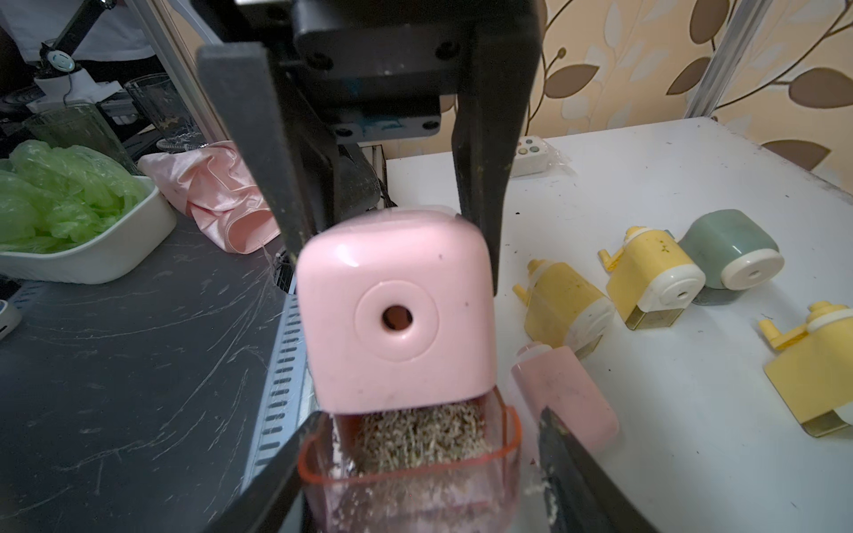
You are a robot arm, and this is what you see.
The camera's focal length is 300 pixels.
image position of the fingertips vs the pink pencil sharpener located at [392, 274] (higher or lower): lower
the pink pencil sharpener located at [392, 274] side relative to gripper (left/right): left
